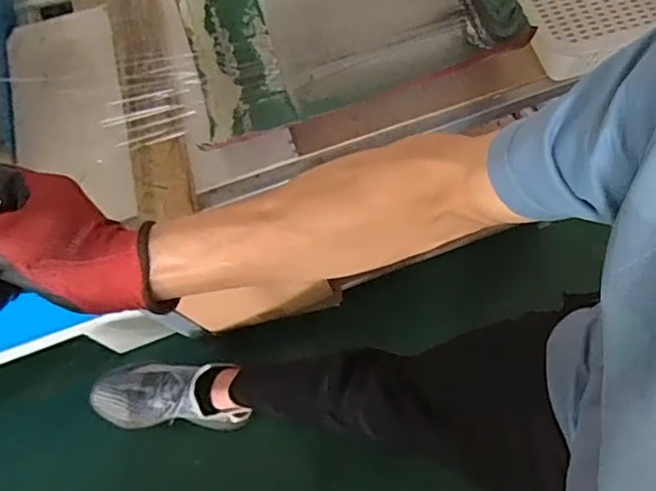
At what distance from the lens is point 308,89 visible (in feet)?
2.336

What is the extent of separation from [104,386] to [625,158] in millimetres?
981

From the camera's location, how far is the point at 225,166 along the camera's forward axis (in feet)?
2.306

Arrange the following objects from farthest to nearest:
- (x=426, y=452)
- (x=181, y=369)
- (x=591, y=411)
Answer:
1. (x=181, y=369)
2. (x=426, y=452)
3. (x=591, y=411)

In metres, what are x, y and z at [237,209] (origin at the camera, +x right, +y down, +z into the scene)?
(-0.057, -0.028, 0.421)

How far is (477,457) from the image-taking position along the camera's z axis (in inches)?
27.44

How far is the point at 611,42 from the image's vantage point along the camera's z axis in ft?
1.854

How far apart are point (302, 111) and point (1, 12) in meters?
0.447

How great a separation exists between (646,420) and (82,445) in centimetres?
100.5

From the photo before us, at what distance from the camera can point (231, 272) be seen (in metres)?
0.427

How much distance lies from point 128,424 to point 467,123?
2.427 feet

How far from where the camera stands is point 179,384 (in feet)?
3.402

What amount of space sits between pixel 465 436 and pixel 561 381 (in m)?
0.212

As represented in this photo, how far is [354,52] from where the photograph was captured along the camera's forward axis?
746mm

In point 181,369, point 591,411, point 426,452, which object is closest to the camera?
point 591,411

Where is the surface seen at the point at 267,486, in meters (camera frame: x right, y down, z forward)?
(-0.085, 0.404, 1.108)

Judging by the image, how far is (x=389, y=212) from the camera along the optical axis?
39.7cm

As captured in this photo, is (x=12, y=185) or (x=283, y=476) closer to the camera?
(x=12, y=185)

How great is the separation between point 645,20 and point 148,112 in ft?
2.124

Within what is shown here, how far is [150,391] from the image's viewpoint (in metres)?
1.063

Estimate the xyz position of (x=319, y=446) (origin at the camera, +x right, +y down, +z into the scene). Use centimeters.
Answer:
(0.1, 34.9, 111.3)

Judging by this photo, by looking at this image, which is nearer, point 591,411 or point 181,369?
point 591,411
